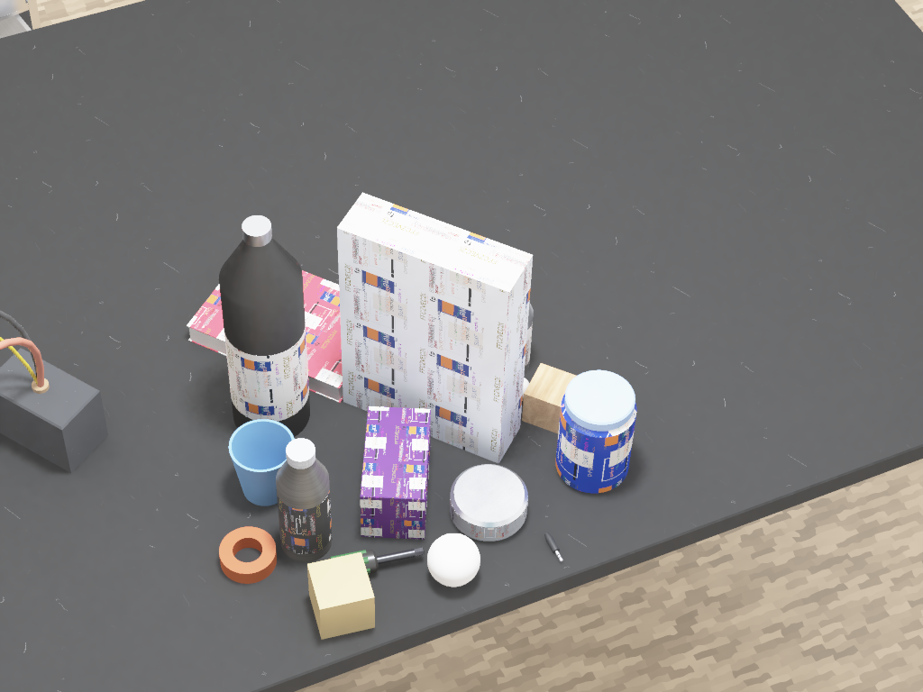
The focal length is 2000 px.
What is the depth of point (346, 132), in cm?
258.1
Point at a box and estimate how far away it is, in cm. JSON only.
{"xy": [434, 323], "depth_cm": 211.4}
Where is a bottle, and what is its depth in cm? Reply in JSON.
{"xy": [304, 503], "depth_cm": 207.0}
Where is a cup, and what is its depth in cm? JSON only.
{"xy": [260, 458], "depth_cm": 221.4}
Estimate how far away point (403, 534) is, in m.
2.170
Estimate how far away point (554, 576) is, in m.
2.149
